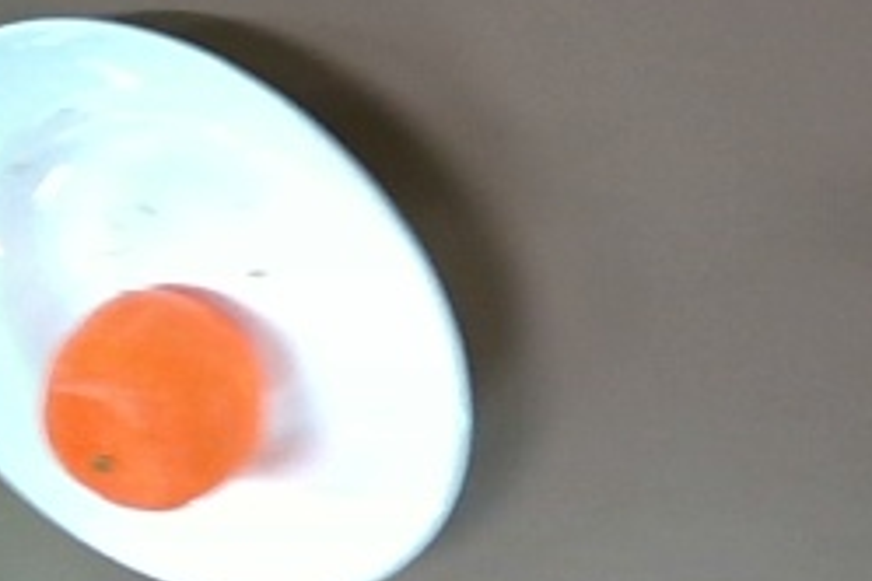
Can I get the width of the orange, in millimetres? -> 68
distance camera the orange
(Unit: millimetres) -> 433
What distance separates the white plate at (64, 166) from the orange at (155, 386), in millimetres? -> 83
